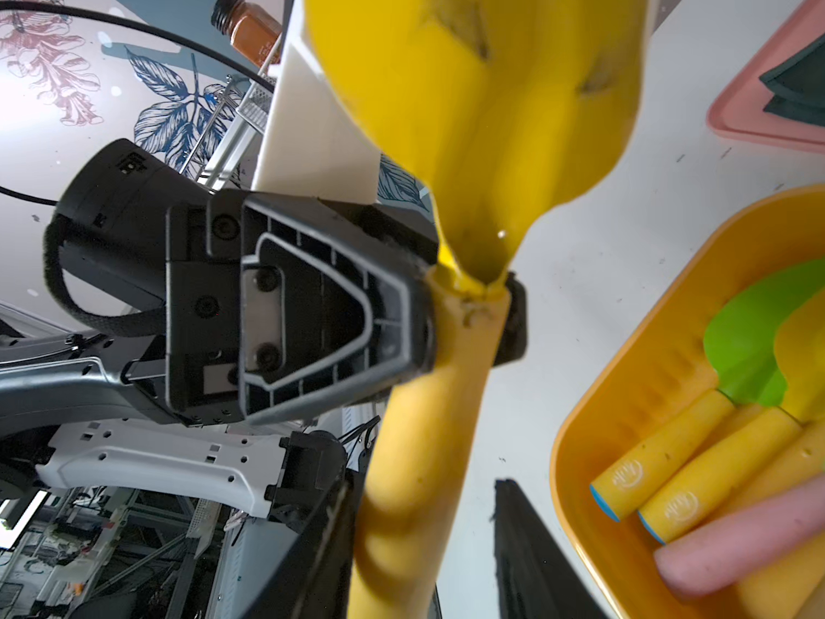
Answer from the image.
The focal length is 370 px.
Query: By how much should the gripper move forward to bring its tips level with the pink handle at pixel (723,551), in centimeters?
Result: 5.5 cm
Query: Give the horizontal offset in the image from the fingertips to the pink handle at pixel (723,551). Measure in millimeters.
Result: Right 161 mm
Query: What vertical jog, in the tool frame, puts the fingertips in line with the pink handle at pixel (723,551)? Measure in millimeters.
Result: Down 117 mm
